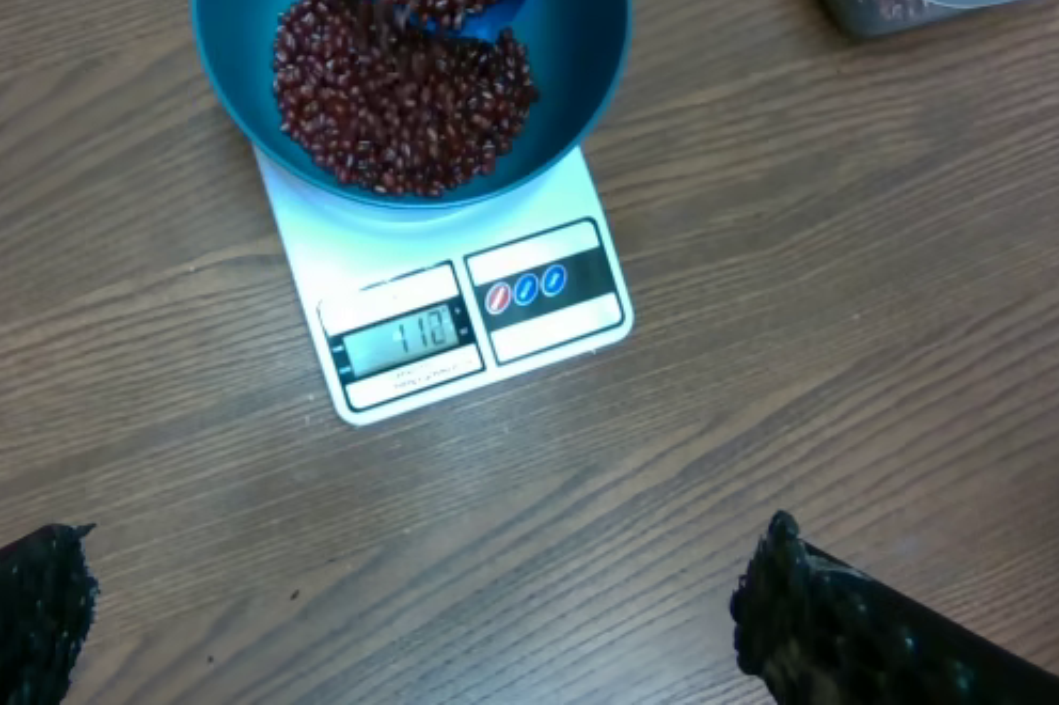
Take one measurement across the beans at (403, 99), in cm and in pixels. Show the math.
True span ≈ 11.4 cm
Opposite edges: (275, 50), (512, 142)
Apparent span = √((512 - 275)² + (142 - 50)²) = 254 px
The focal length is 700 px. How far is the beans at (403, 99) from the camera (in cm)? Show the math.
Depth = focal length · true span / apparent span = 700 · 11.4 / 254 = 31.4 cm
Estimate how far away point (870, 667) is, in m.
0.073
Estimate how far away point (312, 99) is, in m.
0.306
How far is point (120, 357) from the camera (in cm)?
34.0
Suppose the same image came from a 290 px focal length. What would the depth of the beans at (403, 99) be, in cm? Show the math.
Depth = focal length · true span / apparent span = 290 · 11.4 / 254 = 13.0 cm
